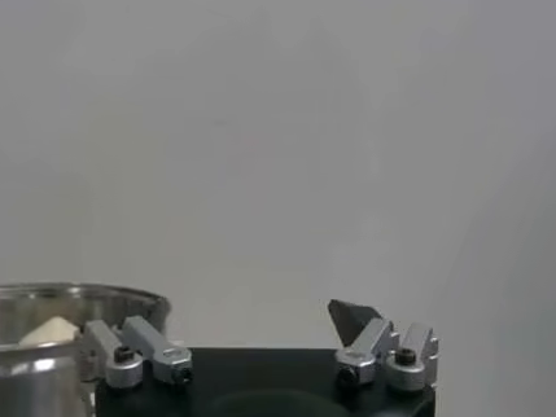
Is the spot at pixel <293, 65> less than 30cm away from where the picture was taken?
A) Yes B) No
B) No
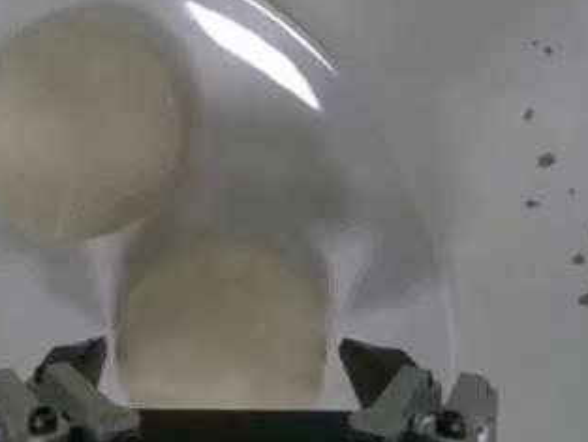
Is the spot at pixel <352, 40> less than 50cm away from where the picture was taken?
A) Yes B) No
A) Yes
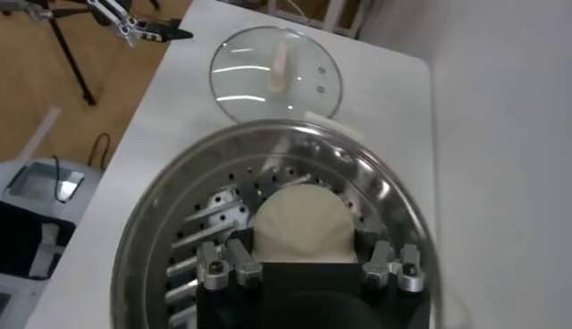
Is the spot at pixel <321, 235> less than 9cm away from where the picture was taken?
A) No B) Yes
A) No
